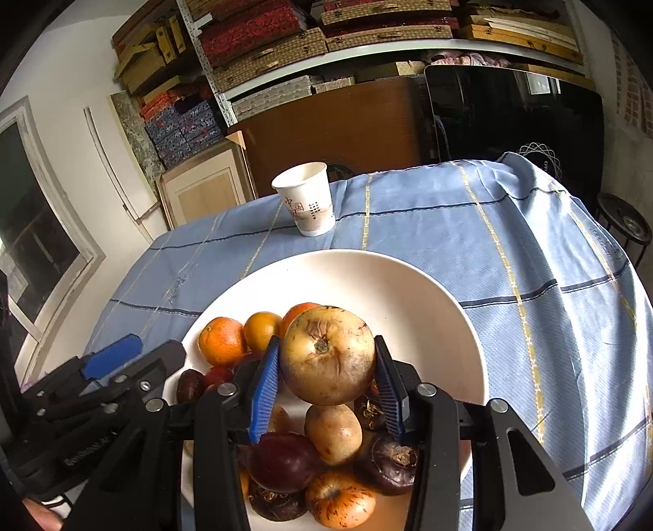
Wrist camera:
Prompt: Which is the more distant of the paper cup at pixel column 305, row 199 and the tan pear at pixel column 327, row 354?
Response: paper cup

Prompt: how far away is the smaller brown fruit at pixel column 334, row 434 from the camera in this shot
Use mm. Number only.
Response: 116

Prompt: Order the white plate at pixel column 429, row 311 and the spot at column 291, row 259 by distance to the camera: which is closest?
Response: white plate at pixel column 429, row 311

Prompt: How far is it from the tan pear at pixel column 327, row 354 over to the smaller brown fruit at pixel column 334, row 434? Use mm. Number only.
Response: 55

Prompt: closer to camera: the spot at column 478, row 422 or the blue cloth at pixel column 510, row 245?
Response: spot at column 478, row 422

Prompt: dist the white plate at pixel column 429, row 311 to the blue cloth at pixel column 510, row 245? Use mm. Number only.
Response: 150

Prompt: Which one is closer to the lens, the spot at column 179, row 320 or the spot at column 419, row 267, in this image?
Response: spot at column 419, row 267

